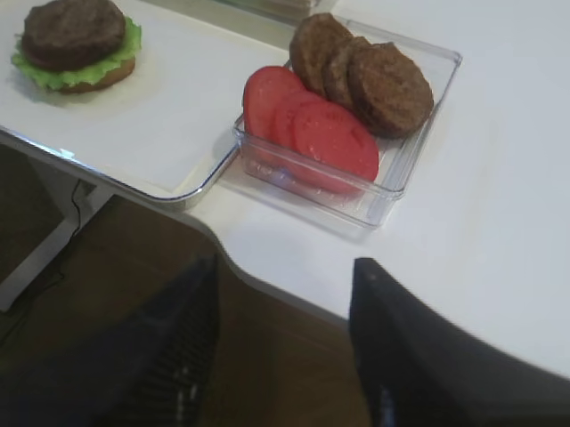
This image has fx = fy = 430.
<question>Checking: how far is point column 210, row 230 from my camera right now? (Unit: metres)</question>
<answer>0.321 metres</answer>
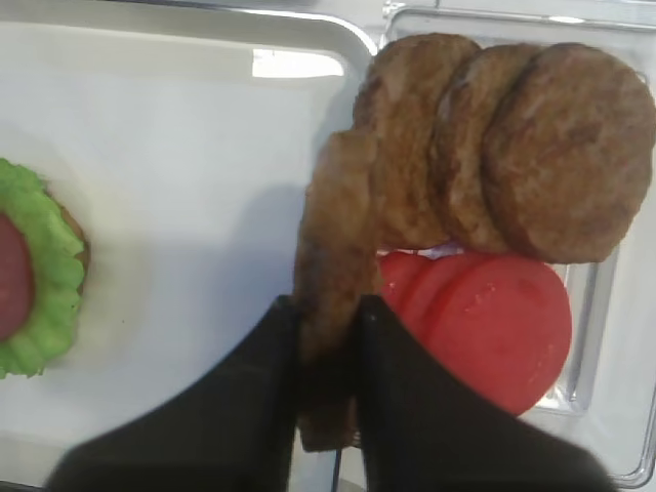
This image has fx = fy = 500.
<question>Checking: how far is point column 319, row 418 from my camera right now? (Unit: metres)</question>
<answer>0.115 metres</answer>
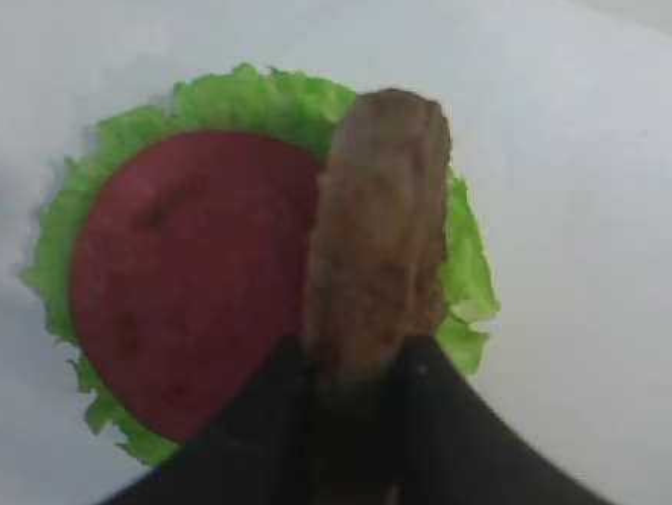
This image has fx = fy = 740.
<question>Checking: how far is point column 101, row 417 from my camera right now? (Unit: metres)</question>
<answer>0.204 metres</answer>
